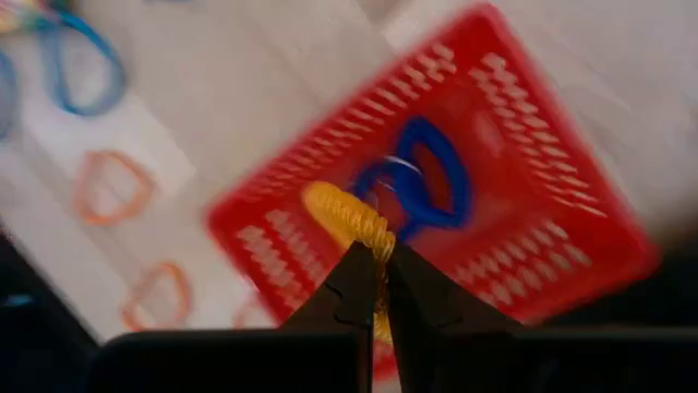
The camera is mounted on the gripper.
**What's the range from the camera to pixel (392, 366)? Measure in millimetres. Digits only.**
173

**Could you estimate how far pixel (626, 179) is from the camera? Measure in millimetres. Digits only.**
170

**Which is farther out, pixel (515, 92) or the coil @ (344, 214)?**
pixel (515, 92)

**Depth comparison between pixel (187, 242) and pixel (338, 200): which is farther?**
pixel (187, 242)

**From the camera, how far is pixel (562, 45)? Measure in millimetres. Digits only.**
164

